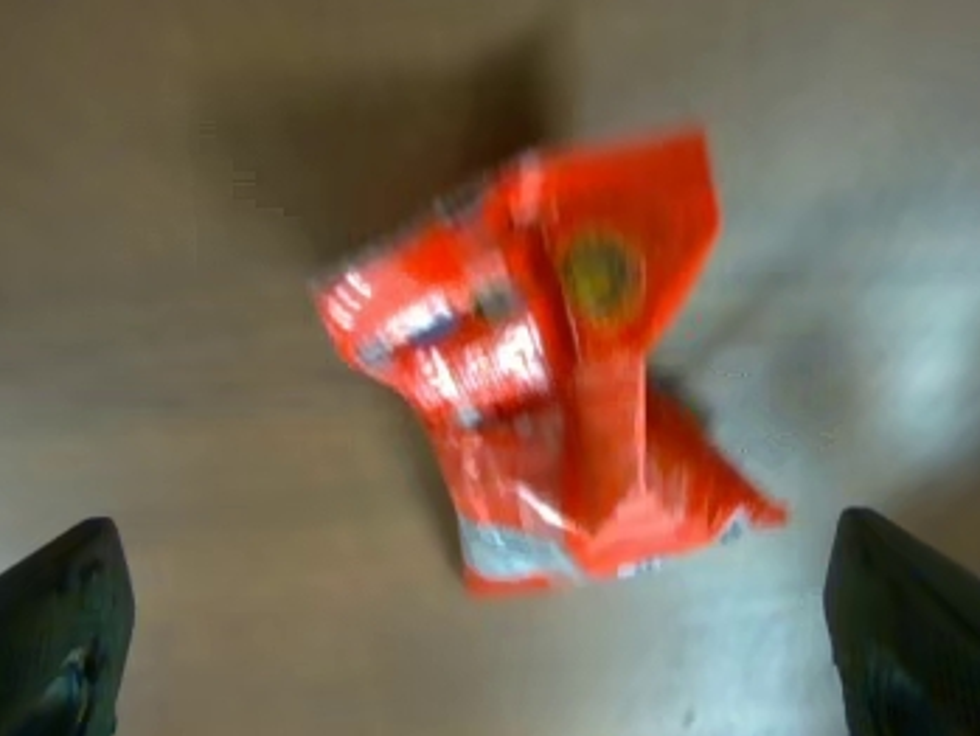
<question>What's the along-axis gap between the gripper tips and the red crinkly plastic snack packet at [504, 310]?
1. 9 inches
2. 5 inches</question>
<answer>2. 5 inches</answer>
